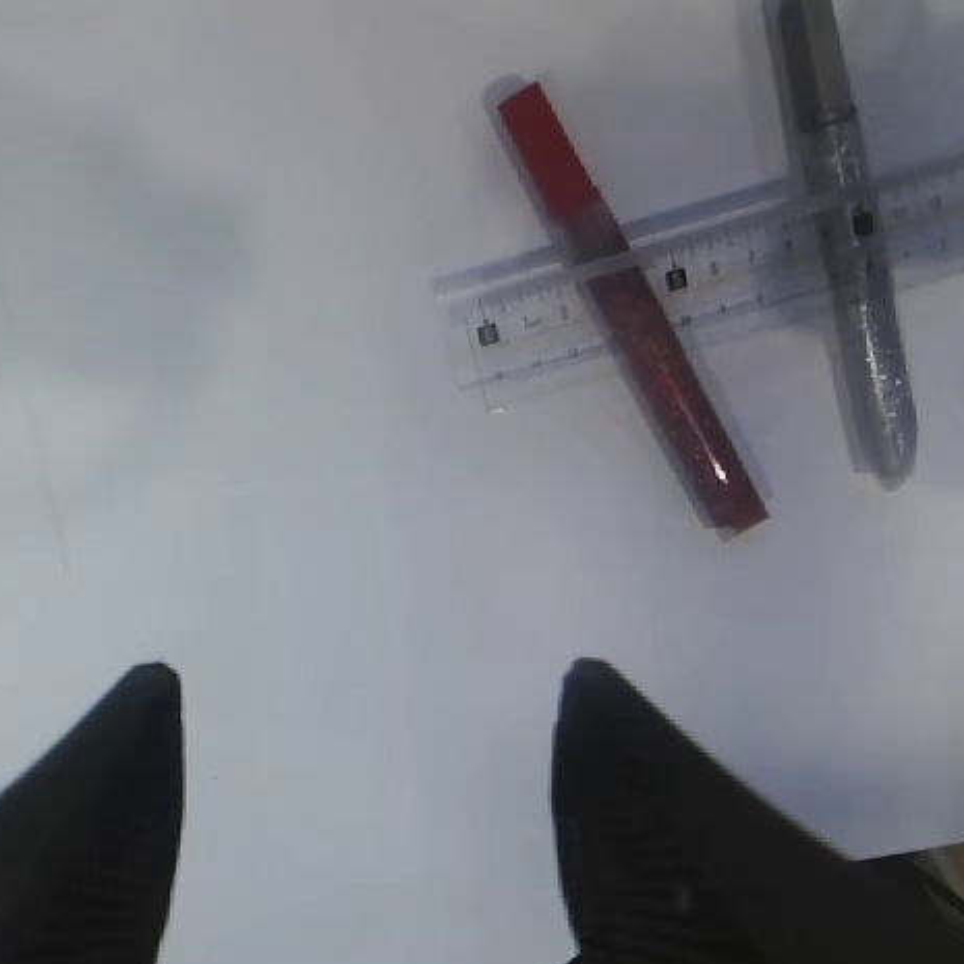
> Which side of the fingers is the red glue pen on, and how far over?
Roughly 88 millimeters to the right for the red glue pen.
> Given the gripper's current pointing direction, how far ahead of the fingertips is the ruler?
167 millimeters from the fingertips.
> how far is the ruler off the gripper centerline, left or right?
About 95 millimeters to the right, I think.
> After going 210 millimeters forward, am I still short of the red glue pen?
Nope
